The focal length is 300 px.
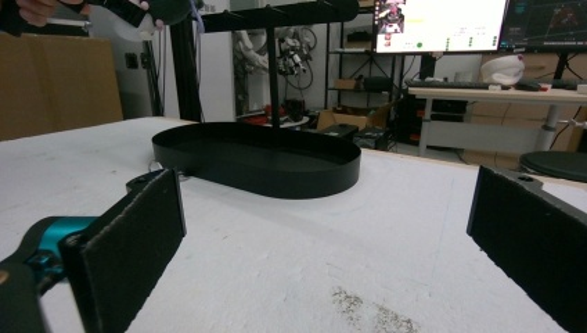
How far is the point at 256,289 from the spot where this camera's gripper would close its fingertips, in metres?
0.105

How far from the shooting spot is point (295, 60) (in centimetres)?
307.8

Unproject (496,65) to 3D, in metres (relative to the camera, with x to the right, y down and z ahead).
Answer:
(0.993, -0.490, 1.463)

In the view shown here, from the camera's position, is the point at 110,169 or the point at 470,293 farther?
the point at 110,169

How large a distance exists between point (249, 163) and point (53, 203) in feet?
0.699

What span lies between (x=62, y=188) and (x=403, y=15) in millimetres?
1670

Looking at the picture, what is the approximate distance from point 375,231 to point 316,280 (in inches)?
3.11

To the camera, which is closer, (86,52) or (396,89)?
(86,52)

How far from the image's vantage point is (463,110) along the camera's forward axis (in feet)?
7.691

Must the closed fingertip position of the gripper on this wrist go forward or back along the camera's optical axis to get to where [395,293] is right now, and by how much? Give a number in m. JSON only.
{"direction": "forward", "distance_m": 0.068}

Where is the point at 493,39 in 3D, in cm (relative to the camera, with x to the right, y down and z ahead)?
(95.9, -60.6, 143.2)

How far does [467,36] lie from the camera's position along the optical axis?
4.814 ft

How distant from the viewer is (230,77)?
261.6 centimetres

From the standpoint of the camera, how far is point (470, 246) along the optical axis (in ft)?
0.738

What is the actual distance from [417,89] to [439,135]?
1.785 ft

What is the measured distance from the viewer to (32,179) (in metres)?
0.351

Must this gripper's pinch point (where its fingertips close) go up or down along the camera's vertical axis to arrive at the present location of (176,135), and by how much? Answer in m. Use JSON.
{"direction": "up", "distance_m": 0.055}

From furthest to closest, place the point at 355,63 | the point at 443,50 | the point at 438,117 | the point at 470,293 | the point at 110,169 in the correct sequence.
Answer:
the point at 355,63 → the point at 438,117 → the point at 443,50 → the point at 110,169 → the point at 470,293

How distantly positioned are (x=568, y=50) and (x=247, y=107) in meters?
2.541

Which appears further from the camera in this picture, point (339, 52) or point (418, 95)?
point (339, 52)

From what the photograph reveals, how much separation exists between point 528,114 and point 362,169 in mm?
2116

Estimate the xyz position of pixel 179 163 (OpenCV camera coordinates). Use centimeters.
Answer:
(-13.8, -0.4, 36.4)

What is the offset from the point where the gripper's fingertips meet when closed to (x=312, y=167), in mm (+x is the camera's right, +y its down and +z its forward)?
(15, -5, 274)

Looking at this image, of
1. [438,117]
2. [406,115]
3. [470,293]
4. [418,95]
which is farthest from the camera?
[406,115]

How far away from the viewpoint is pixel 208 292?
0.183 meters

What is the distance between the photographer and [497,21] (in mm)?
1402

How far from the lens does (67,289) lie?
0.186 meters
